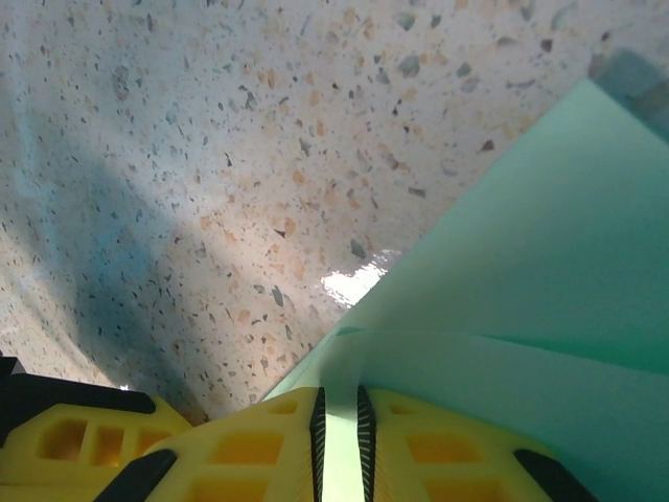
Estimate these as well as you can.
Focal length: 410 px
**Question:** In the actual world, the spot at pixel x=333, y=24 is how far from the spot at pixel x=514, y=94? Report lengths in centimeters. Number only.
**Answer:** 3.5

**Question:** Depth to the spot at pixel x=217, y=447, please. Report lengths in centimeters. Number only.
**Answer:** 6.6

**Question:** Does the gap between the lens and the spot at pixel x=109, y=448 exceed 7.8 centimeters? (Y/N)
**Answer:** Y

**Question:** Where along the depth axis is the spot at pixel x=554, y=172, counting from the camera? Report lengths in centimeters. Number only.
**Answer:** 6.1

